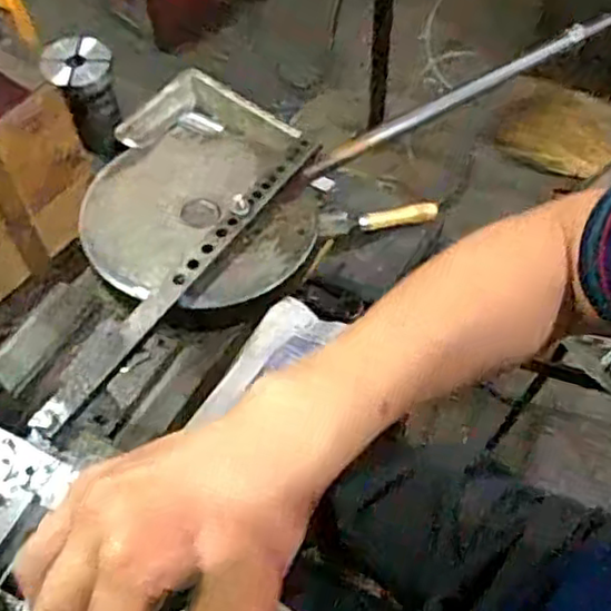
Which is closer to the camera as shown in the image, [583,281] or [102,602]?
[102,602]

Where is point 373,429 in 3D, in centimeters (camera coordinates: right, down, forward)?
(2.8, 5.2, 30.2)

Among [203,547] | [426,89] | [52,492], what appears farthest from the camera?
[426,89]

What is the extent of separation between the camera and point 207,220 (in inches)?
24.86

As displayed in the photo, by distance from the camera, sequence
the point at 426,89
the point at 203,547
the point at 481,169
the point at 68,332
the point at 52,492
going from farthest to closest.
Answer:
the point at 426,89 > the point at 481,169 > the point at 68,332 > the point at 52,492 > the point at 203,547

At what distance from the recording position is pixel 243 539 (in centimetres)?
24.7

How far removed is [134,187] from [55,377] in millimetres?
172

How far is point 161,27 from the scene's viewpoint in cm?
229.9

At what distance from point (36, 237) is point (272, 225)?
0.281 m

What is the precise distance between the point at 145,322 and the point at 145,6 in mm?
1933

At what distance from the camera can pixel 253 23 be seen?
7.638 ft

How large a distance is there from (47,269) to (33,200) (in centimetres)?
6.6

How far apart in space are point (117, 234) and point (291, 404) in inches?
14.28

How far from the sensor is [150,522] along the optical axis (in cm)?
23.9

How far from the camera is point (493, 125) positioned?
6.458ft

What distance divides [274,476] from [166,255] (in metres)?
0.368

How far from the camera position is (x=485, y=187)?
1863 mm

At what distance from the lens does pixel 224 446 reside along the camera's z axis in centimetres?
27.9

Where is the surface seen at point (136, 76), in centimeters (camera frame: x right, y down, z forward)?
(-48.4, -64.7, 233.1)

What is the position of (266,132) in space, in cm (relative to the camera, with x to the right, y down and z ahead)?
(-4.1, -18.7, 87.3)

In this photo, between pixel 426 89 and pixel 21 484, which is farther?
pixel 426 89

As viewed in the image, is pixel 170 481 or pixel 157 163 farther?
pixel 157 163

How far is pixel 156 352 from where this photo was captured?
0.601 meters
